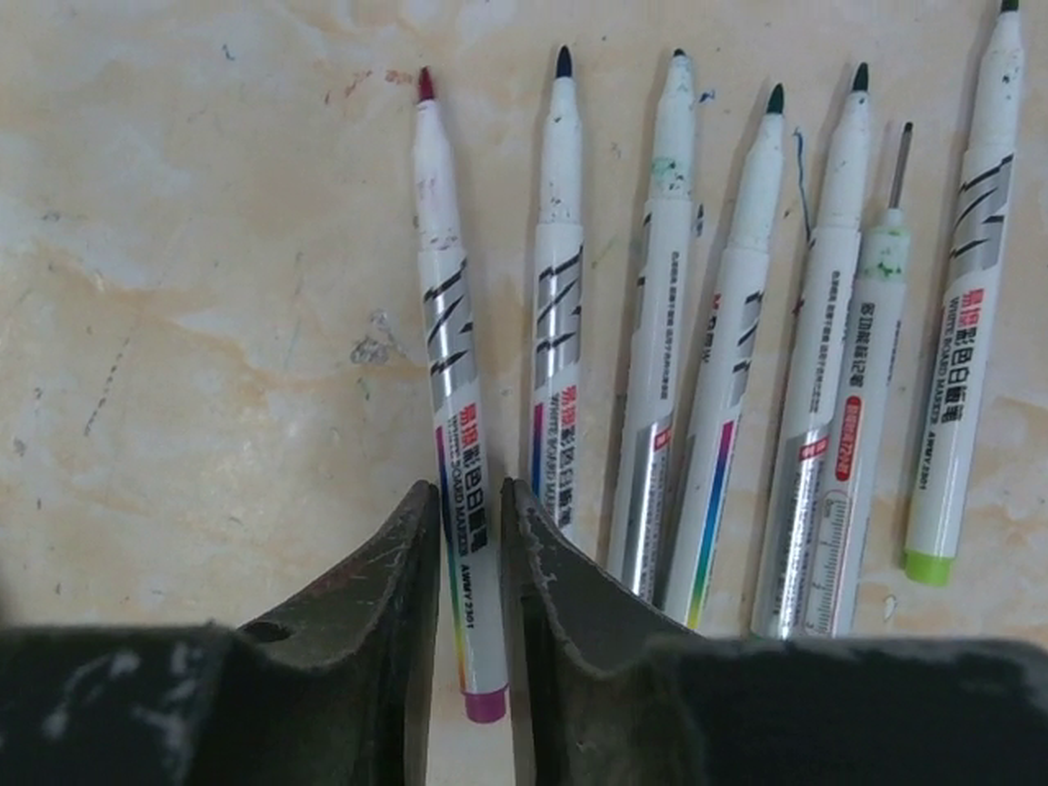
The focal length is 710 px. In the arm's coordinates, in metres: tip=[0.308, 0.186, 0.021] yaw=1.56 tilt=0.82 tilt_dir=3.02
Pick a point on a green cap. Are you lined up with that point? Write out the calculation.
Green cap: pixel (927, 569)
Going straight down, the gripper lands at: (472, 495)
Offset right in the image ≈ 0.105 m
Offset up in the image ≈ -0.019 m
Image right, in the arm's axes = (cos(yaw), sin(yaw)) = (cos(1.56), sin(1.56)) = (0.011, 1.000)
Image up, in the arm's axes = (-sin(yaw), cos(yaw)) = (-1.000, 0.011)
Move = offset right * image right + offset up * image up = 0.105 * (0.011, 1.000) + (-0.019) * (-1.000, 0.011) = (0.020, 0.105) m
New position = tip + move = (0.308, 0.186) + (0.020, 0.105) = (0.328, 0.291) m
Length of the move = sqrt(0.020^2 + 0.105^2) = 0.107 m
Lined up (within 0.02 m)? 0.107 >= 0.02, so no
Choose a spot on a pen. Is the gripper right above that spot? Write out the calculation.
Pen: pixel (984, 192)
Going straight down, the gripper lands at: (472, 495)
Offset right in the image ≈ 0.113 m
Offset up in the image ≈ 0.067 m
Image right, in the arm's axes = (cos(yaw), sin(yaw)) = (cos(1.56), sin(1.56)) = (0.011, 1.000)
Image up, in the arm's axes = (-sin(yaw), cos(yaw)) = (-1.000, 0.011)
Move = offset right * image right + offset up * image up = 0.113 * (0.011, 1.000) + 0.067 * (-1.000, 0.011) = (-0.066, 0.114) m
New position = tip + move = (0.308, 0.186) + (-0.066, 0.114) = (0.242, 0.300) m
Length of the move = sqrt((-0.066)^2 + 0.114^2) = 0.132 m
Lined up (within 0.02 m)? 0.132 >= 0.02, so no
